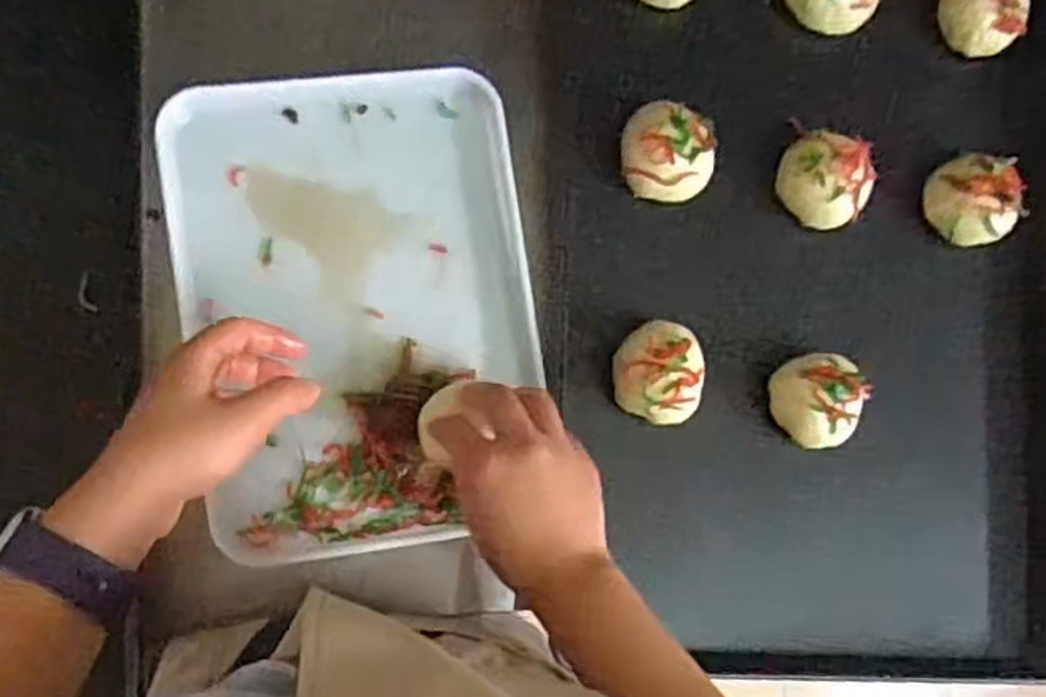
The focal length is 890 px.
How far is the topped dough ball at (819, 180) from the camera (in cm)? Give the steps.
Opposite edges: (774, 180), (877, 180)
Actual span ≈ 7.7 cm
Span in pixels = 877 - 774 = 103 px
Depth = focal length × actual span / span in pixels = 890 × 7.7 / 103 = 66.5 cm
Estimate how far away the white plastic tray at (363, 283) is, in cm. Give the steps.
Opposite edges: (323, 78), (389, 550)
Actual span ≈ 32.8 cm
Span in pixels = √((389 - 323)² + (550 - 78)²) = 477 px
Depth = focal length × actual span / span in pixels = 890 × 32.8 / 477 = 61.2 cm
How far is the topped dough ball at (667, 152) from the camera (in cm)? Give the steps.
Opposite edges: (666, 99), (666, 205)
Actual span ≈ 7.5 cm
Span in pixels = 205 - 99 = 106 px
Depth = focal length × actual span / span in pixels = 890 × 7.5 / 106 = 63.0 cm
